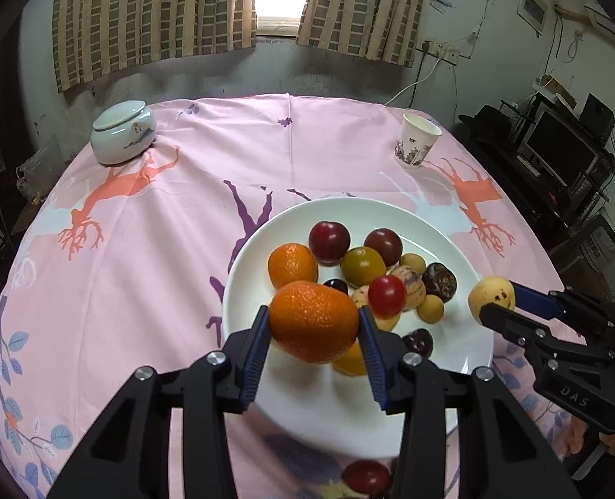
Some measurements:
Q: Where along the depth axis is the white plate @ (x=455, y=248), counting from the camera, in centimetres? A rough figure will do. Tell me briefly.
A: The depth of the white plate @ (x=455, y=248) is 25cm.
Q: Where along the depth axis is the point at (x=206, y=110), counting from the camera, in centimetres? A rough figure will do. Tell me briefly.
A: The depth of the point at (x=206, y=110) is 45cm.
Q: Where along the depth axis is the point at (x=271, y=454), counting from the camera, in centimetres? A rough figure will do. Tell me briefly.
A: The depth of the point at (x=271, y=454) is 14cm.
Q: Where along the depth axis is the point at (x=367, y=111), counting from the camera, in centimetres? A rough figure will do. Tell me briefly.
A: The depth of the point at (x=367, y=111) is 51cm.
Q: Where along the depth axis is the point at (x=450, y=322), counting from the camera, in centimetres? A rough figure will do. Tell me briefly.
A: The depth of the point at (x=450, y=322) is 22cm.
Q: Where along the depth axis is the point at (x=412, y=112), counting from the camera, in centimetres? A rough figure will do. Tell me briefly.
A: The depth of the point at (x=412, y=112) is 56cm.
